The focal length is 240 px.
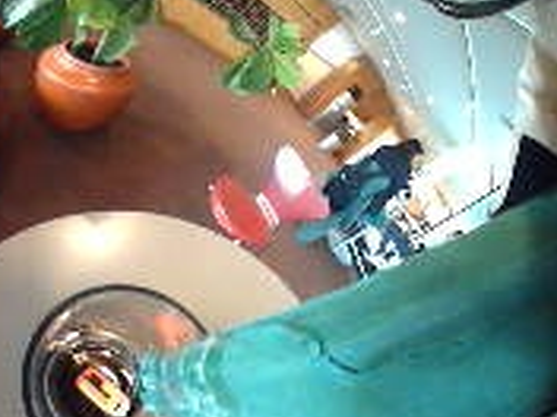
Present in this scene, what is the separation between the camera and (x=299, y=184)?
1.349 m

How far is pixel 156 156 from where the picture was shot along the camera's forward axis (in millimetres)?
1693

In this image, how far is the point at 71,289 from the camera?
10.22 inches

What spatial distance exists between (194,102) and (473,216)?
14.191 feet

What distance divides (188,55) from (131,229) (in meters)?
4.603

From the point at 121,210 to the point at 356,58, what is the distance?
659.0cm

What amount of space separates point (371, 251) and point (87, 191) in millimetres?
3142

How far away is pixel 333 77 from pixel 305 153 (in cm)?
294.9

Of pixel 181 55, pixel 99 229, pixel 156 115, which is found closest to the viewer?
pixel 99 229

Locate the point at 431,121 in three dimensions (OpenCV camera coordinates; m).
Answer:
(3.524, -2.146, 4.915)

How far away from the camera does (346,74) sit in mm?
5802

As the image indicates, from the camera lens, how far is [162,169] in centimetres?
166.7

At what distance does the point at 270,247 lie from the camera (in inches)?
81.70

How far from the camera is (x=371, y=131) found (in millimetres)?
5916

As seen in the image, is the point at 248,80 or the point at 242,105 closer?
the point at 248,80

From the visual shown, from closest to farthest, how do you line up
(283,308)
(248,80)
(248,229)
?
(283,308)
(248,229)
(248,80)

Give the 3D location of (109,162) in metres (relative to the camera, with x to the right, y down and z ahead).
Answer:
(-1.078, -0.342, 1.328)

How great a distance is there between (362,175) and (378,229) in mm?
829

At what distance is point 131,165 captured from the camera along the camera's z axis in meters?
1.455

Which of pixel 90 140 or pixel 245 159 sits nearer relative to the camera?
pixel 90 140

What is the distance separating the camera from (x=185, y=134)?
217.0 cm

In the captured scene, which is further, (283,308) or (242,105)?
(242,105)

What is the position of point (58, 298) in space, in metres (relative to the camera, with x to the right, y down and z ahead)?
(-0.315, 0.113, 0.237)
